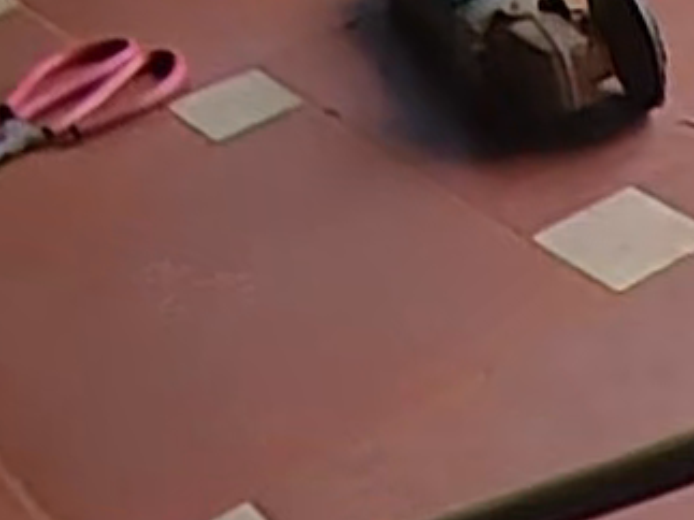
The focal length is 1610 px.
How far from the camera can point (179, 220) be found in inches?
36.51

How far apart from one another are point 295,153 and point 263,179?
0.036 m

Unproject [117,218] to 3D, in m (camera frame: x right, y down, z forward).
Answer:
(-0.133, -0.024, 0.944)

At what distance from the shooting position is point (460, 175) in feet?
3.017

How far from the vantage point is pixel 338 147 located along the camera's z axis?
0.981m

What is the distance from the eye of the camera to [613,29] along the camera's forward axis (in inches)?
35.68

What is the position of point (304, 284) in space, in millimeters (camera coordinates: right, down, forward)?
(-23, 13, 864)

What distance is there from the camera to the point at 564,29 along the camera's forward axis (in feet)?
2.993

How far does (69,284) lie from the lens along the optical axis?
89.6 centimetres

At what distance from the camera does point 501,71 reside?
931 millimetres

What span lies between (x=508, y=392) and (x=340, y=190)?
0.222 m

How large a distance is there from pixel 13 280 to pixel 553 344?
313 millimetres

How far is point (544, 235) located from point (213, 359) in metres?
0.194

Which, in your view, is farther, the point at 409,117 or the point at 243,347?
the point at 409,117

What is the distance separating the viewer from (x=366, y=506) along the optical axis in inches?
28.05

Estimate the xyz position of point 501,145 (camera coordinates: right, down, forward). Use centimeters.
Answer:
(9.0, -6.7, 93.4)

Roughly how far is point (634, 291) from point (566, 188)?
0.321 feet

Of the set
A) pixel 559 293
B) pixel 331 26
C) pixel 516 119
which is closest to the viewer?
pixel 559 293

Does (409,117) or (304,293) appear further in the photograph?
(409,117)

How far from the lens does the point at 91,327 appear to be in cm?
85.4

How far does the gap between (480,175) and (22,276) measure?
0.263 meters

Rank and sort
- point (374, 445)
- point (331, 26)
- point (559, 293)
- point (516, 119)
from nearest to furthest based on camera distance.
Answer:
point (374, 445)
point (559, 293)
point (516, 119)
point (331, 26)

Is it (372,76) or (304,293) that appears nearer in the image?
(304,293)
